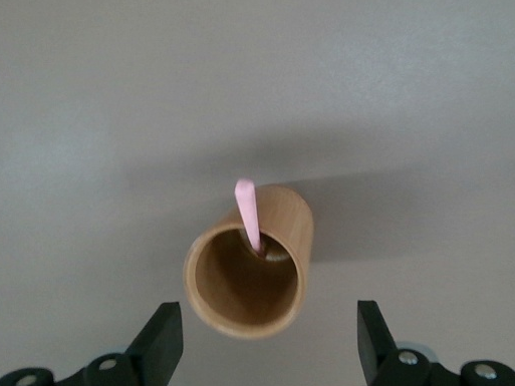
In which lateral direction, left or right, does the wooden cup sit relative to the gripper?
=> Left.
